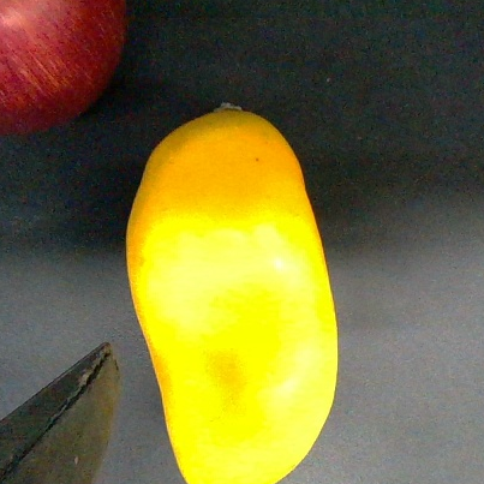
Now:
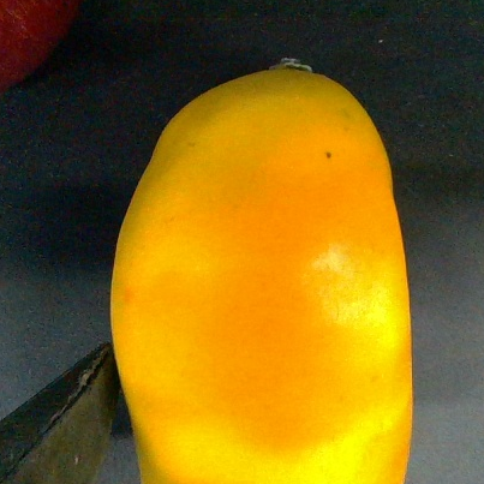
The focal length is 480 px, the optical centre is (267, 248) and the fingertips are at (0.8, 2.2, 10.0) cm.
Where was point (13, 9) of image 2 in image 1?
[85, 71]
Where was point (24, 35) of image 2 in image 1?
[89, 85]
